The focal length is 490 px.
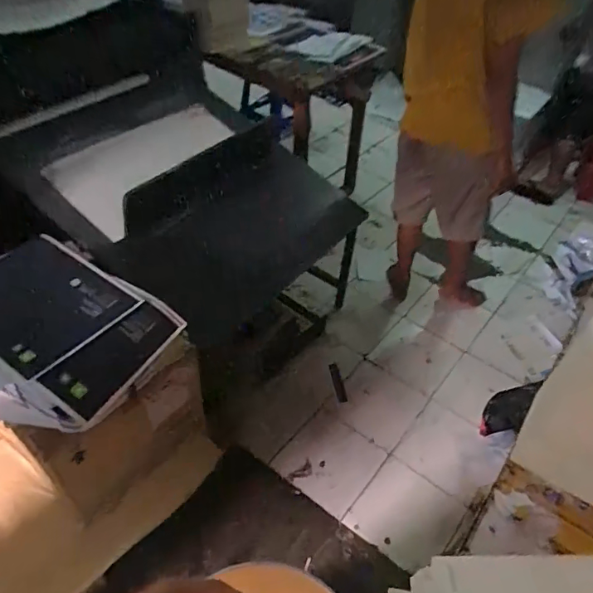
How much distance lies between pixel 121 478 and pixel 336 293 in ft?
4.570

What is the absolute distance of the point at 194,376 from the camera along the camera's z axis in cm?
135.6

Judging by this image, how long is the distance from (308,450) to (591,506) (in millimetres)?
1133

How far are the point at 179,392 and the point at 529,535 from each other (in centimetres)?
94.9

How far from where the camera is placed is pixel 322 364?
2021mm

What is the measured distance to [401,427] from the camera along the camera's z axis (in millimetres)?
1911

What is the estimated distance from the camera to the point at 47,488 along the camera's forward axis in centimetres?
145.5

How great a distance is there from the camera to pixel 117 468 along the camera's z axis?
4.439 feet

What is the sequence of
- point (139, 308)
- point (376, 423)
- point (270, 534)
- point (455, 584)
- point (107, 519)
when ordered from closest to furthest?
point (455, 584) → point (139, 308) → point (107, 519) → point (270, 534) → point (376, 423)

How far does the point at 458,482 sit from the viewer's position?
1.612m

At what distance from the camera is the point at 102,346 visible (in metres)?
1.050

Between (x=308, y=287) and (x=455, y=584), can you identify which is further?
(x=308, y=287)

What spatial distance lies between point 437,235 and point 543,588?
7.202 ft

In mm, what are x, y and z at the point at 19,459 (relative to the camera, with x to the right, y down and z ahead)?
(-868, 516, 1533)

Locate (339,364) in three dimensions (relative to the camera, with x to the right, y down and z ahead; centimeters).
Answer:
(18.6, 29.6, 207.5)

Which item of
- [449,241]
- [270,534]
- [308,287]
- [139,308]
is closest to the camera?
[139,308]

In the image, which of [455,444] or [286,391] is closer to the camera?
[455,444]

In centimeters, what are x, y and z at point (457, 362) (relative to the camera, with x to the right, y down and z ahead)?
(72.1, 29.9, 216.5)

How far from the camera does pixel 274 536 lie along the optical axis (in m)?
1.550

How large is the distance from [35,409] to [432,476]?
4.101 ft

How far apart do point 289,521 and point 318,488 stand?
0.144 metres

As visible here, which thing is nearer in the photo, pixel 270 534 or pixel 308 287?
pixel 270 534

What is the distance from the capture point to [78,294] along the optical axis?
114.0 cm
